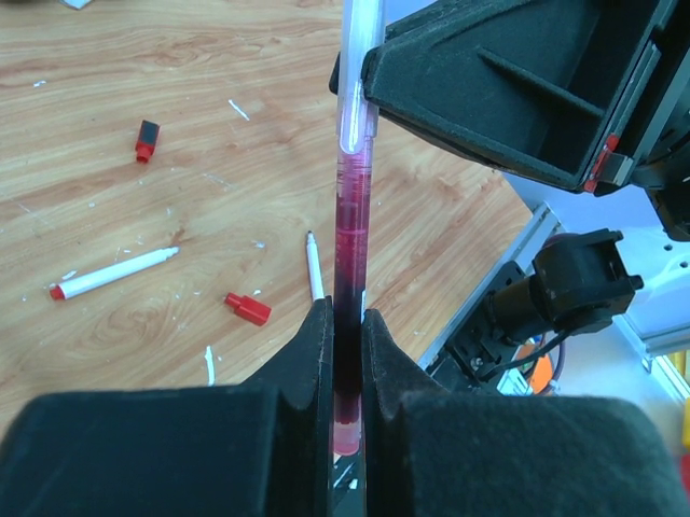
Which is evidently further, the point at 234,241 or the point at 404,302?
the point at 404,302

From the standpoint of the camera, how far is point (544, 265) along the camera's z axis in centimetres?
40.5

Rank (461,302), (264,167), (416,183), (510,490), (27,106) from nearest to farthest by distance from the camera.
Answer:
1. (510,490)
2. (27,106)
3. (264,167)
4. (461,302)
5. (416,183)

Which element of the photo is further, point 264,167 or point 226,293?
point 264,167

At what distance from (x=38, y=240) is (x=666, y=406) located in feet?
2.741

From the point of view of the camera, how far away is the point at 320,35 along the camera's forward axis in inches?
21.22

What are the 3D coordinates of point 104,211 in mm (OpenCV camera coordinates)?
(-172, -35, 290)

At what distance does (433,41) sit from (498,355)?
1.315 ft

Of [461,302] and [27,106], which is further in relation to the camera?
[461,302]

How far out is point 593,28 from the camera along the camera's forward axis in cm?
13.3

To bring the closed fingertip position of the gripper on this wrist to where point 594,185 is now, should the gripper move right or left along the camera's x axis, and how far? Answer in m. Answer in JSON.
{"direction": "right", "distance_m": 0.083}

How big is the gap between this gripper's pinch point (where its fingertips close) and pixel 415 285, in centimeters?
29.9

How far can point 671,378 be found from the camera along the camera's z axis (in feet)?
2.286

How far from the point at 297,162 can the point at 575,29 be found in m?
0.316

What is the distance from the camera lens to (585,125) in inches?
5.25

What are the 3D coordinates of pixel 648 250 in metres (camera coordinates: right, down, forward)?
(0.259, -0.011, 0.363)

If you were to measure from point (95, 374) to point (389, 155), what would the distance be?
38.5 centimetres

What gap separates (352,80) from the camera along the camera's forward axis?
105 mm

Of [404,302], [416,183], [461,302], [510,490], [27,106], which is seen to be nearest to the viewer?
[510,490]

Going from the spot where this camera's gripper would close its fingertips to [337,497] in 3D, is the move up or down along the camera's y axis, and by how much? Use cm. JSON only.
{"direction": "down", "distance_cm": 3.0}

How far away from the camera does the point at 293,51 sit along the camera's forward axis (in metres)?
0.492

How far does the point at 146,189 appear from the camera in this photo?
0.315 metres

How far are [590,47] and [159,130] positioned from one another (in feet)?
1.040

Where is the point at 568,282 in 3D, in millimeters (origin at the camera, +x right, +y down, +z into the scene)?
(198, 19, 382)

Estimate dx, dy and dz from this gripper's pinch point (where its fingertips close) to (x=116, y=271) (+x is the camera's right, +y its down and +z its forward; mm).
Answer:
(-152, -12, 123)

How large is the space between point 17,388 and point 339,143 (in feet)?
0.763

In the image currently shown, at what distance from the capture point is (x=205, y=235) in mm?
327
